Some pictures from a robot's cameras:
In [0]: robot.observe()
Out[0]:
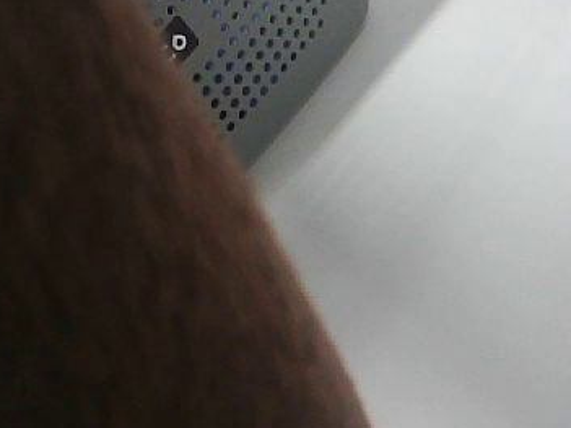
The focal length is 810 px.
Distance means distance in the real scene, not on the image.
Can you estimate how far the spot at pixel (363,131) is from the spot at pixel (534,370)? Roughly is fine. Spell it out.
fifteen centimetres
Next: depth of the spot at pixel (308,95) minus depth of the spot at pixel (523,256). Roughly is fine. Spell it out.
eight centimetres
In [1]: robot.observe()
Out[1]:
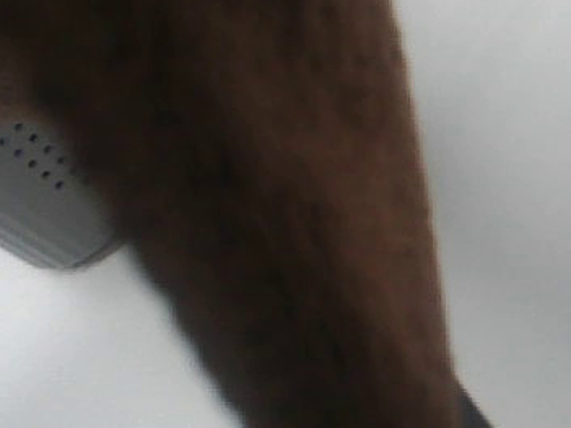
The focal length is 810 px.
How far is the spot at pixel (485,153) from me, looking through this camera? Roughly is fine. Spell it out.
thirty-four centimetres
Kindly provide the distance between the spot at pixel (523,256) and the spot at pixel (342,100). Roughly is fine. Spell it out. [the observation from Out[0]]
fourteen centimetres
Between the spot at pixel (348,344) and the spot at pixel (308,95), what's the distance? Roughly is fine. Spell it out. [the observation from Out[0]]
fourteen centimetres
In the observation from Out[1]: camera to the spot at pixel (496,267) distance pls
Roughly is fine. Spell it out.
thirty-two centimetres
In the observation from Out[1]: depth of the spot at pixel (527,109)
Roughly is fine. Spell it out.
thirty-four centimetres
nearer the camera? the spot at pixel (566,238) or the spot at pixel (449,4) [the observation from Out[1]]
the spot at pixel (566,238)
